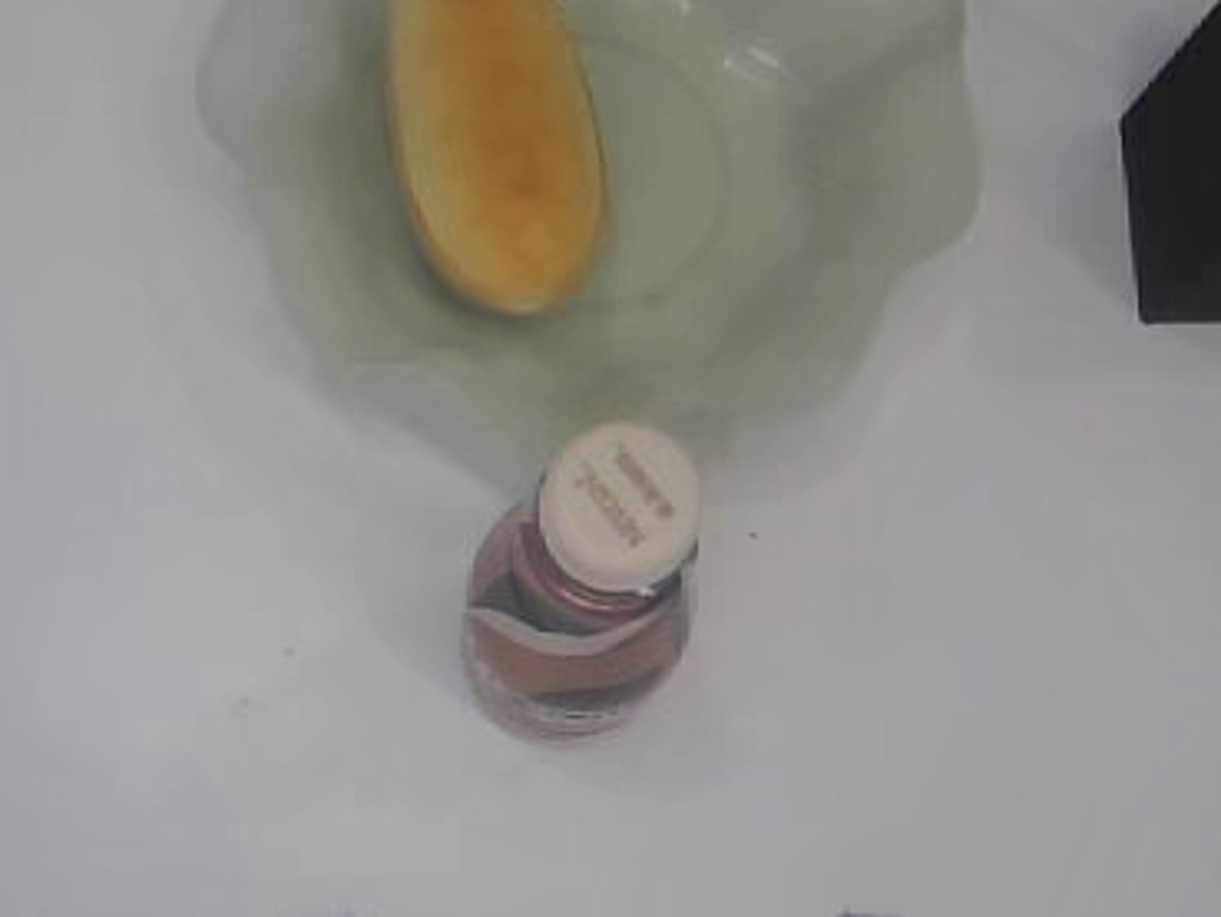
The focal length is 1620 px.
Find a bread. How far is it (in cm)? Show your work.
Pixel: (488, 87)
Endpoints: (395, 129), (583, 88)
Apparent size = sqrt((583 - 395)^2 + (129 - 88)^2) = 192 px
True size: about 5.3 cm
Depth = focal length * true size / apparent size = 1620 * 5.3 / 192 = 44.7 cm
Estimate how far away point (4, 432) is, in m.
0.476
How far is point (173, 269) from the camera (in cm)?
49.0
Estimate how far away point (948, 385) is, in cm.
50.4
